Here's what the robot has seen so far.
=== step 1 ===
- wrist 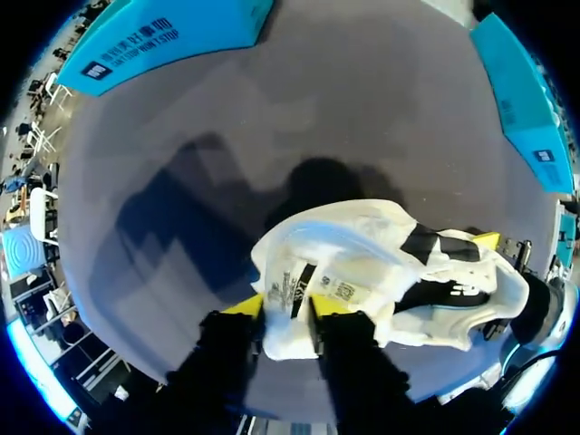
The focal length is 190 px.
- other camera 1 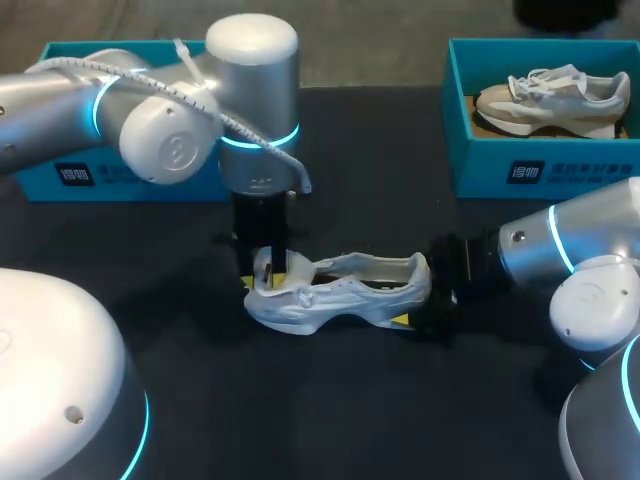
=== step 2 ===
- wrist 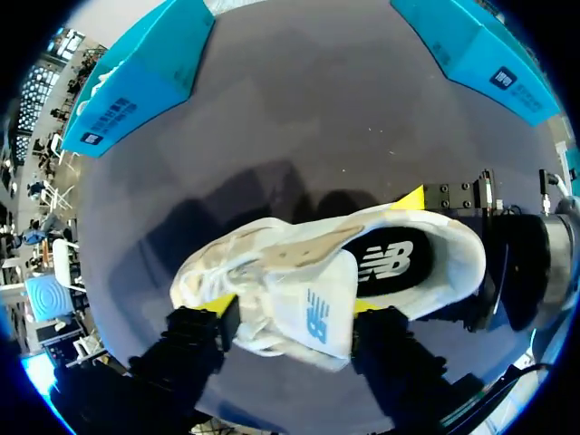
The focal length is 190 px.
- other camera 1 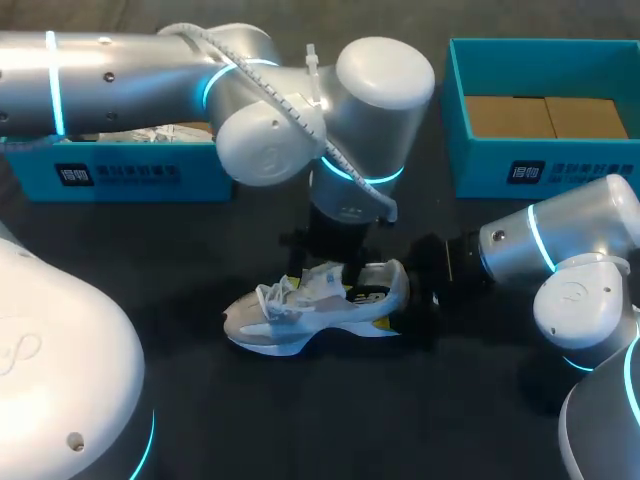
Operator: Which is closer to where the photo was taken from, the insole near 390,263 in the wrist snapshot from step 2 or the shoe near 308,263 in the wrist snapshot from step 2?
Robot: the shoe
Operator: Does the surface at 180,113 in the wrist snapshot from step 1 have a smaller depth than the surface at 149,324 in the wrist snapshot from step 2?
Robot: yes
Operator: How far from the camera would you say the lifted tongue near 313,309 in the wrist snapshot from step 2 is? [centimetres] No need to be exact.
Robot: approx. 9 cm
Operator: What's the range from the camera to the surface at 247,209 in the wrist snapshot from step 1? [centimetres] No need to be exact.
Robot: approx. 18 cm
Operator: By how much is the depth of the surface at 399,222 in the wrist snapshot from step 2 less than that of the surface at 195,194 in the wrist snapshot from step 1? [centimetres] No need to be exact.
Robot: 7 cm
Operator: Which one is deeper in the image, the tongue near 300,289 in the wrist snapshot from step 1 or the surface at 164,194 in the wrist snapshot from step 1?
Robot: the surface at 164,194 in the wrist snapshot from step 1
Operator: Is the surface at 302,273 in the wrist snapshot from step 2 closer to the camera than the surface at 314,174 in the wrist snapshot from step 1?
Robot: yes
